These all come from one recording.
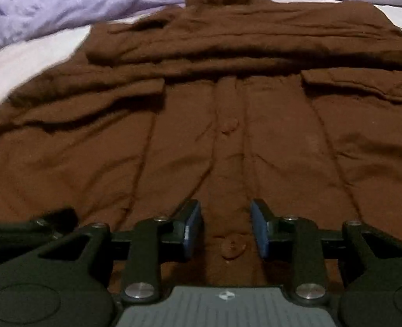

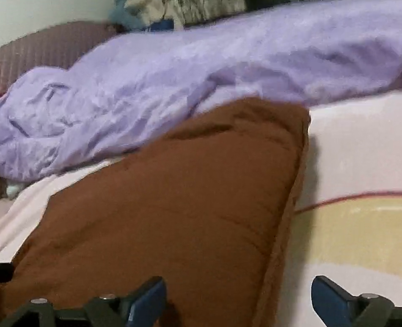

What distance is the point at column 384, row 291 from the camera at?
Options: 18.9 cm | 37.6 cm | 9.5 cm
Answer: 18.9 cm
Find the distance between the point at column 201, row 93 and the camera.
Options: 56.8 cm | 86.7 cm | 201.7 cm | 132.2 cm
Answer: 56.8 cm
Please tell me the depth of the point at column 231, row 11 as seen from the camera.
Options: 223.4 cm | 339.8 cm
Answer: 223.4 cm
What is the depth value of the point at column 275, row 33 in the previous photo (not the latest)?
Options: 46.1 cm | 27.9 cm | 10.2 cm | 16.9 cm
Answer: 27.9 cm
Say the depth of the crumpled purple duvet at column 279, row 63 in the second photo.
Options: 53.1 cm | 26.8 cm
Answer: 53.1 cm
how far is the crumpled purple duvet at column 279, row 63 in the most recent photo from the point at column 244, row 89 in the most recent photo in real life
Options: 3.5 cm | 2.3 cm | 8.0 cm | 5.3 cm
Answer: 8.0 cm
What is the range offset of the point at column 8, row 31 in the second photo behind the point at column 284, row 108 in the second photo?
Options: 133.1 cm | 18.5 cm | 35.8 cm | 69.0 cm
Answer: 133.1 cm
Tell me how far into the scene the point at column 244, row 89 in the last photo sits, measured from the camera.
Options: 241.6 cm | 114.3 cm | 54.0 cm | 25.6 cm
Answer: 54.0 cm
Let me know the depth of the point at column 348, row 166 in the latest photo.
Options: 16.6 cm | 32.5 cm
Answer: 32.5 cm
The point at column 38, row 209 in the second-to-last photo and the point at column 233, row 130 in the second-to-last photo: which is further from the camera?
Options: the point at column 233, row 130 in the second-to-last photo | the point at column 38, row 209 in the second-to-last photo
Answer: the point at column 233, row 130 in the second-to-last photo
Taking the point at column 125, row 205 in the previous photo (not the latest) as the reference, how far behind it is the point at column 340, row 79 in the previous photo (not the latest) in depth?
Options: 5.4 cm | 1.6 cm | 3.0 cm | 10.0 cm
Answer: 5.4 cm
